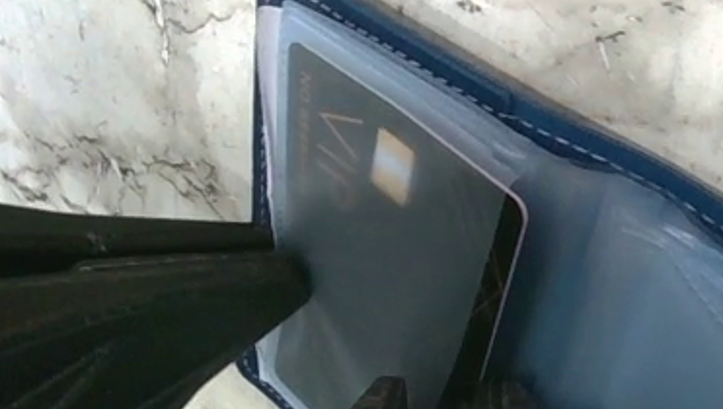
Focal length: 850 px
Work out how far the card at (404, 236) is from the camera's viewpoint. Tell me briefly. The distance from the camera to the card at (404, 236) is 150 millimeters.
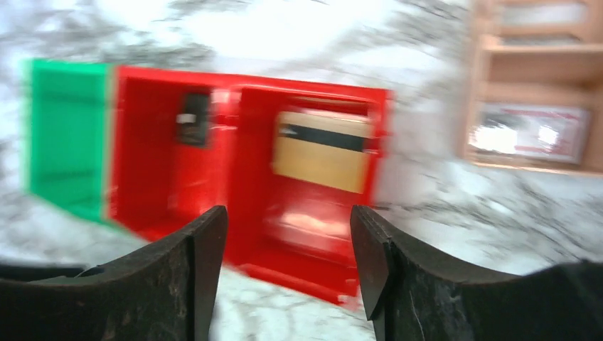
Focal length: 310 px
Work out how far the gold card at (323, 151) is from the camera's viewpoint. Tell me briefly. The distance from the camera to the gold card at (323, 151) is 273 millimeters.
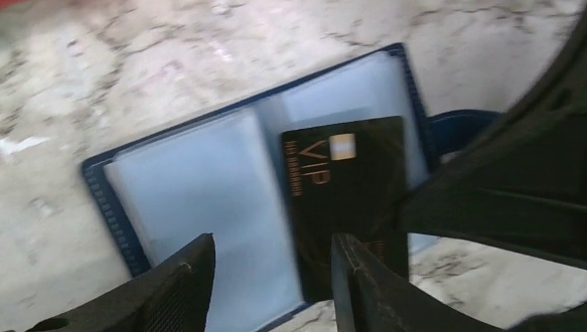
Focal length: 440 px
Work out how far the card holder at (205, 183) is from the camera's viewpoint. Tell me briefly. The distance from the camera to the card holder at (205, 183) is 189 millimeters.
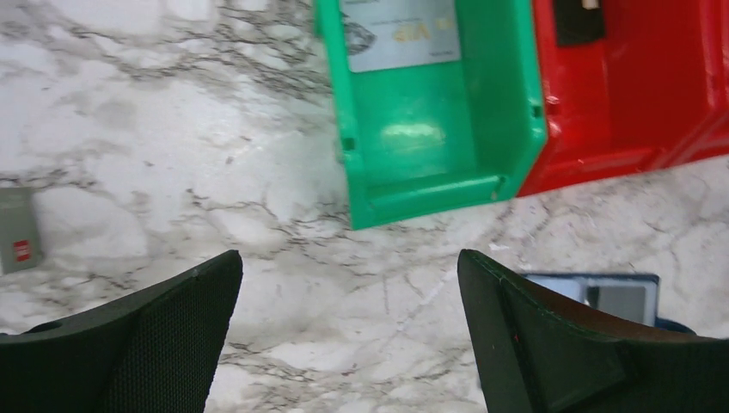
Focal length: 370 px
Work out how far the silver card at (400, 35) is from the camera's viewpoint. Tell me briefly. The distance from the camera to the silver card at (400, 35) is 274 millimeters.
